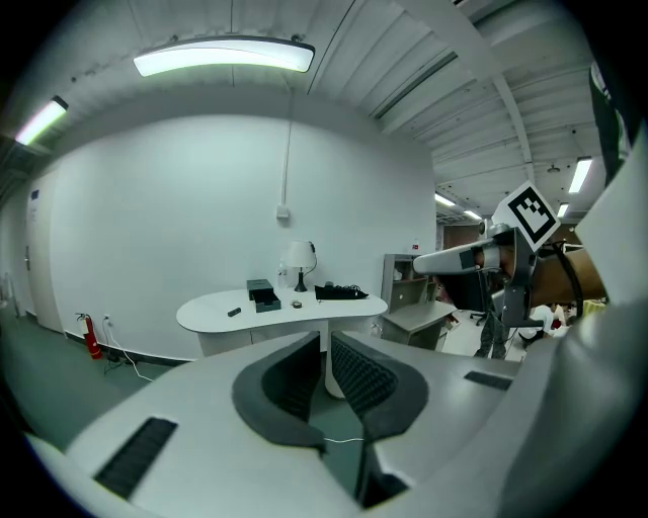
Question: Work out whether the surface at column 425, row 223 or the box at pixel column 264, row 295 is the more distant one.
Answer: The surface at column 425, row 223, it's more distant.

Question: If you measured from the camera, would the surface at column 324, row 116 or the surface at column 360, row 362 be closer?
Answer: Should be the surface at column 360, row 362.

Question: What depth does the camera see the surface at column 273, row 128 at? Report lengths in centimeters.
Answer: Its depth is about 102.6 cm.

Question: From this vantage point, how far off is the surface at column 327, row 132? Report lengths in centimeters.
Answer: That's 118.9 cm.

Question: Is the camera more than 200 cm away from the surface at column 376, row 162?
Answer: no

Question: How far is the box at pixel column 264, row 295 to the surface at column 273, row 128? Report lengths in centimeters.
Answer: Estimated: 133.8 cm.

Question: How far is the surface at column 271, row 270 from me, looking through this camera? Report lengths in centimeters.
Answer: Around 114.6 cm.

